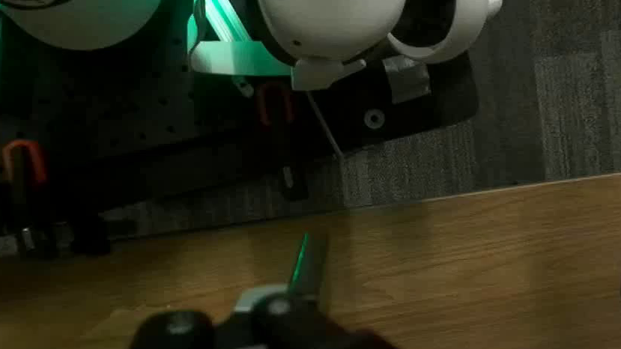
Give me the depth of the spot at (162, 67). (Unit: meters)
0.514 meters
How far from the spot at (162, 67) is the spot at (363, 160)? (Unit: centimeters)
86.3 centimeters
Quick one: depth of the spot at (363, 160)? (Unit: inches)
52.5 inches
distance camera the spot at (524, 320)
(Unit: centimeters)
60.3 centimeters
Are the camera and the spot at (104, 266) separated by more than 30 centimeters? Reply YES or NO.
YES
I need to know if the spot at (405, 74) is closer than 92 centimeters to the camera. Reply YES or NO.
YES
